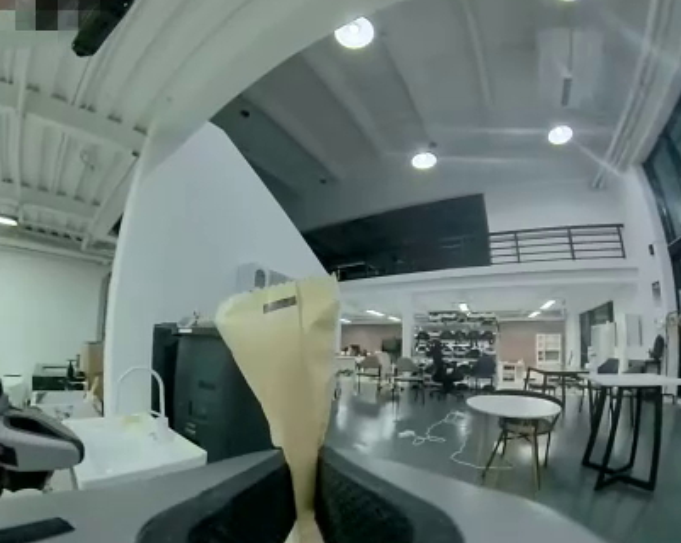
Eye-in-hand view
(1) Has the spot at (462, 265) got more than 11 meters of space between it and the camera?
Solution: no
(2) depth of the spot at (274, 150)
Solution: 6.90 meters
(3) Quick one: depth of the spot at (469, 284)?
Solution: 5.71 meters
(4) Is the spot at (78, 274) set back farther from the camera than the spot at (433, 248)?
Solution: no
